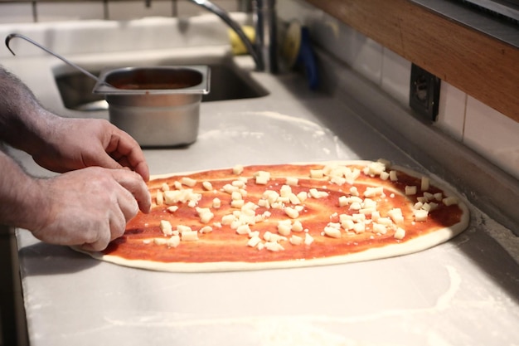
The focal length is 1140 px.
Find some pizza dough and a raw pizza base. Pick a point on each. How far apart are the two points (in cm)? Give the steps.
Pizza dough: pixel (288, 217), depth ≈ 131.3 cm
Raw pizza base: pixel (305, 263), depth ≈ 121.6 cm
Difference in the image plane ≈ 4.8 cm
Depth difference = 131.3 - 121.6 = 9.7 cm
Total distance = √(difference in the image plane² + depth difference²) = √(4.8² + 9.7²) = 10.8 cm
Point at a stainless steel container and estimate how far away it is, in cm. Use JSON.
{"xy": [156, 102], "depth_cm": 149.9}
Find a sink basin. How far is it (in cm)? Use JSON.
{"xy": [218, 85], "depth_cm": 200.6}
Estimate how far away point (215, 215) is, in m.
1.319
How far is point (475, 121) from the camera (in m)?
1.375
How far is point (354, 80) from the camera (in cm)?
168.6
